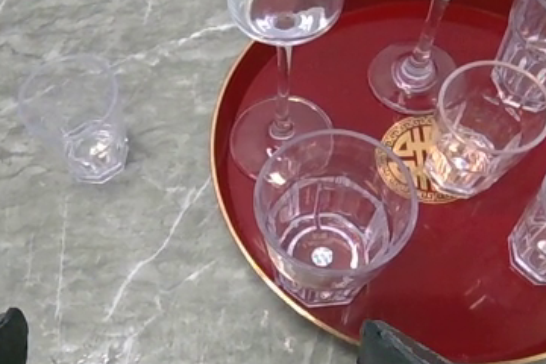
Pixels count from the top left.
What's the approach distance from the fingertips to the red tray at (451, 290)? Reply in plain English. 145 millimeters along the approach axis.
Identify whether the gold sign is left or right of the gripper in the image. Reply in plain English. Looks like right.
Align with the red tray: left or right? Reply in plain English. Right for the red tray.
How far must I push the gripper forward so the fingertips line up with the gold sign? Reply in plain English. 254 millimeters forward.
